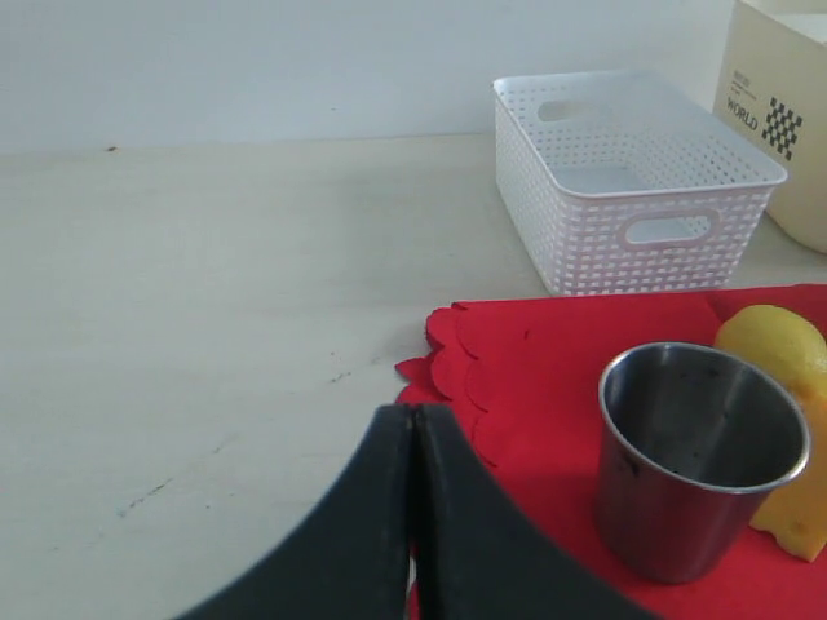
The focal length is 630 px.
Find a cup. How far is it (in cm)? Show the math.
Pixel: (704, 433)
Edges: (599, 532), (752, 366)
Size in the image = √((752 - 599)² + (532 - 366)²) = 226 px
Physical size ≈ 9.9 cm
Depth = focal length · physical size / size in the image = 630 · 9.9 / 226 = 27.6 cm
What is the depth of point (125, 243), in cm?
51.0
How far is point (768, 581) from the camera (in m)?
0.277
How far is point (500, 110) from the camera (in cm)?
52.0
